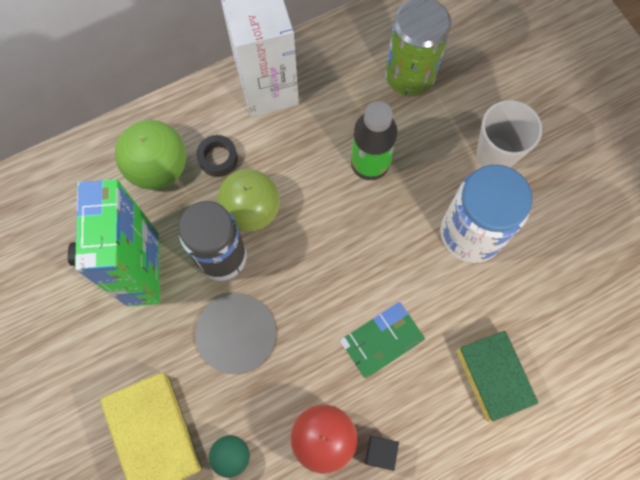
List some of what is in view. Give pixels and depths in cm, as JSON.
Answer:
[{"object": "ball", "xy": [229, 456], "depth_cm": 70.9}, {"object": "coaster", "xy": [235, 334], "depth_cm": 78.6}]

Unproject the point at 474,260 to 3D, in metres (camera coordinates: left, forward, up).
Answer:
(-0.183, 0.799, -0.024)

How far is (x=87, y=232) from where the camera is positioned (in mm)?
641

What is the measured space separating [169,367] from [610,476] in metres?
0.509

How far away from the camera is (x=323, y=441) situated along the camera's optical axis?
692 millimetres

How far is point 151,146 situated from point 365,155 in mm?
247

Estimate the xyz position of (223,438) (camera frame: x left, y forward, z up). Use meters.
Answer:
(0.104, 0.725, -0.214)

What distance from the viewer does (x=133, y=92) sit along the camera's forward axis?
1260mm

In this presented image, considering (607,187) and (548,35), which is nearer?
(607,187)

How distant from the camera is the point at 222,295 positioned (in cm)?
80.4

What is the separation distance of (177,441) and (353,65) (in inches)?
20.41

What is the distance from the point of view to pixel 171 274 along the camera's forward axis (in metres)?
0.812

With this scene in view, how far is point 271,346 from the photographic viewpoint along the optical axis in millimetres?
782

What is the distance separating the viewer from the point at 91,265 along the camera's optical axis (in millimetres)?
632

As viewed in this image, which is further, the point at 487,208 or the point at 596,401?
the point at 596,401

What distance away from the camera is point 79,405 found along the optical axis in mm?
767

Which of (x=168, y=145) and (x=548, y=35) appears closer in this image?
(x=168, y=145)

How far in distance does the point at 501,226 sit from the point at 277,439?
0.340m
